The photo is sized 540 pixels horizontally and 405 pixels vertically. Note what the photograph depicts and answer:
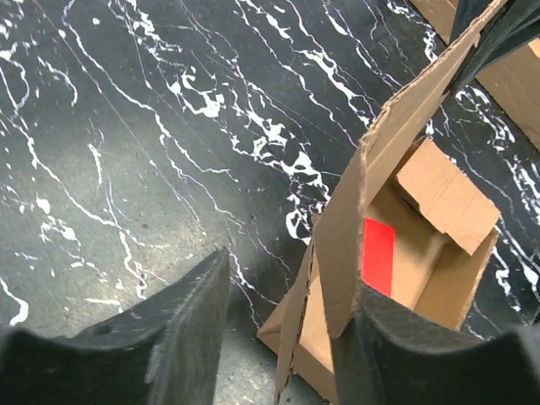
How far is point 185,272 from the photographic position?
0.791 ft

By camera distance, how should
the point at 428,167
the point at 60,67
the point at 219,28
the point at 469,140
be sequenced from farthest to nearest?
the point at 469,140, the point at 219,28, the point at 428,167, the point at 60,67

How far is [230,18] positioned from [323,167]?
155mm

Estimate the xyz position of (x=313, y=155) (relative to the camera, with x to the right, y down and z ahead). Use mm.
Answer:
(36, -39, 316)

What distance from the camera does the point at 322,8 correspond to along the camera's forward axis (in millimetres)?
392

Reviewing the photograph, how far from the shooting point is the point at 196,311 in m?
0.088

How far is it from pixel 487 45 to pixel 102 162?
24.2cm

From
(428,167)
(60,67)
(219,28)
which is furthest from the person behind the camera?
(219,28)

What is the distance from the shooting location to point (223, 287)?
12.3 cm

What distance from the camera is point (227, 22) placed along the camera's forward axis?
0.334 m

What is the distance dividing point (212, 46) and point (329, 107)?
11.1 cm

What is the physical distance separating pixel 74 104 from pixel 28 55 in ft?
0.144

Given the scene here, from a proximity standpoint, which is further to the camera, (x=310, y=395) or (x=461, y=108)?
(x=461, y=108)

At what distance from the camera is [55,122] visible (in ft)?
0.806

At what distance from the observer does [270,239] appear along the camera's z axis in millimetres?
273

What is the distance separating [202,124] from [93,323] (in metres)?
0.153

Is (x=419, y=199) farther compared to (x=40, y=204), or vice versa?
(x=419, y=199)

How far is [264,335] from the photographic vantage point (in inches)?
9.22

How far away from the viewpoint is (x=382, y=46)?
407 millimetres

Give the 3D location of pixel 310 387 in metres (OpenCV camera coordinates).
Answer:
(0.026, 0.120, 0.243)

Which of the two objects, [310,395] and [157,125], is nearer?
[310,395]

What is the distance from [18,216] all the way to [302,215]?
18.2 cm

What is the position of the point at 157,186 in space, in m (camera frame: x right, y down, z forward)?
(-0.074, -0.011, 0.255)
